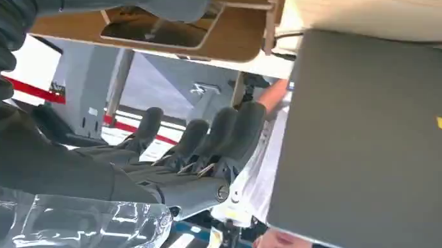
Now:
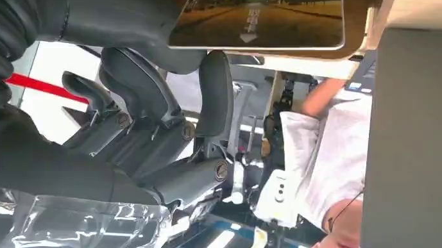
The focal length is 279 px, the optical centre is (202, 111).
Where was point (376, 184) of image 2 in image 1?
[287, 165]
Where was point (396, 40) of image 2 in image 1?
[317, 40]
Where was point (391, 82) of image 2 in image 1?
[309, 76]
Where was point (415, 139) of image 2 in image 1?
[323, 126]
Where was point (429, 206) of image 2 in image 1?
[328, 183]
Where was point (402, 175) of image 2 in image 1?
[309, 157]
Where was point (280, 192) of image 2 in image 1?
[236, 193]
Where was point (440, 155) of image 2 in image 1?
[341, 140]
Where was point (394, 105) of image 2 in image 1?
[309, 96]
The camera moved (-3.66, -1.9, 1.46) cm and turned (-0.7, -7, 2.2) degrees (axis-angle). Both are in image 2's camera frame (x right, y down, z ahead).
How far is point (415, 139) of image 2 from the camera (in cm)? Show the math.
Match in image 1: (323, 126)
Lens distortion: small
With the camera's turn undone = (323, 126) rotated by (0.7, 7, -2.2) degrees = (366, 118)
Parallax in x = 366 - 415 = -49 px
Pixels from centre = 366 - 202 = 164 px
Depth = (focal length × move right - pixels from centre × move ahead) / parallax = (279 × (-3.66) - 164 × 1.46) / (-49) = (-1021.14 - 239.44) / (-49) = -1260.58 / (-49) = 25.7 cm
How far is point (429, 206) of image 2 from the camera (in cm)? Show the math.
Match in image 1: (328, 183)
Lens distortion: small
With the camera's turn undone = (328, 183) rotated by (0.7, 7, -2.2) degrees = (374, 178)
Parallax in x = 374 - 429 = -55 px
Pixels from centre = 374 - 202 = 172 px
Depth = (focal length × move right - pixels from centre × move ahead) / parallax = (279 × (-3.66) - 172 × 1.46) / (-55) = (-1021.14 - 251.12) / (-55) = -1272.26 / (-55) = 23.1 cm
